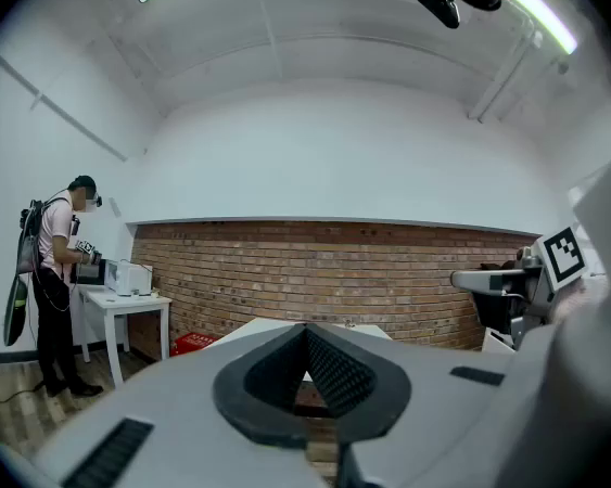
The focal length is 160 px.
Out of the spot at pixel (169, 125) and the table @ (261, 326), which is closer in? table @ (261, 326)
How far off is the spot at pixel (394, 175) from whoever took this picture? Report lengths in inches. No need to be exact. 40
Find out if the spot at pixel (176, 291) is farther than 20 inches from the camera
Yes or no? Yes.
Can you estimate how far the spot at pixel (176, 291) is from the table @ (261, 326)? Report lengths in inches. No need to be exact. 34
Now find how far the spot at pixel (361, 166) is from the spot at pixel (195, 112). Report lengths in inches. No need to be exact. 80
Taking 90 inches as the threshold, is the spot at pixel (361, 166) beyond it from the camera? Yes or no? No.
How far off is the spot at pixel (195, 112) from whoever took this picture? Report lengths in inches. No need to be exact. 55
